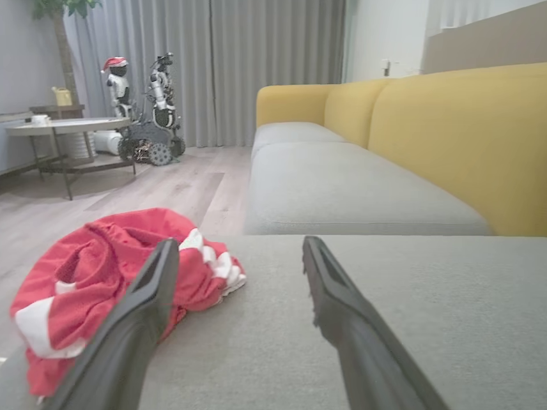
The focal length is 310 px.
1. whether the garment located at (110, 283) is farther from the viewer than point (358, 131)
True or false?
false
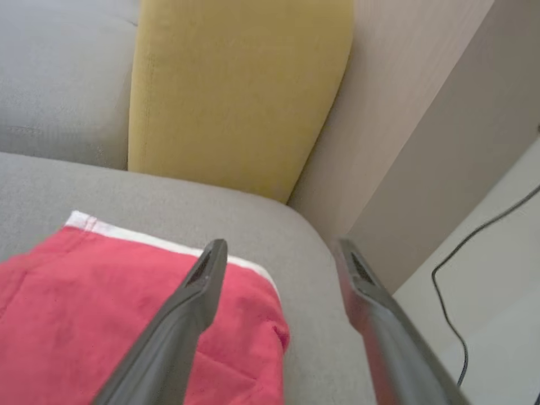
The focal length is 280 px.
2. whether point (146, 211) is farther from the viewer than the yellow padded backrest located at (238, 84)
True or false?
false
